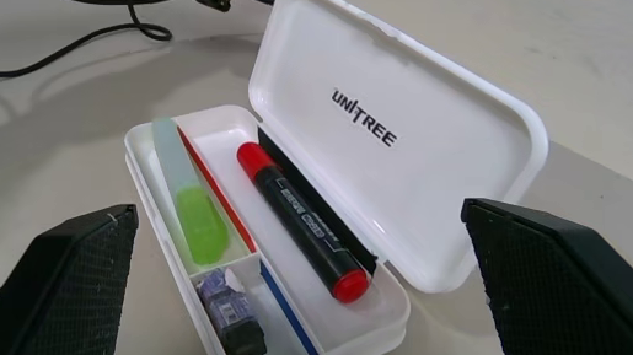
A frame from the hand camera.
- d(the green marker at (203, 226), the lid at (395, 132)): 104 millimetres
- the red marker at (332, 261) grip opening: 16 millimetres
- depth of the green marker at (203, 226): 239 millimetres
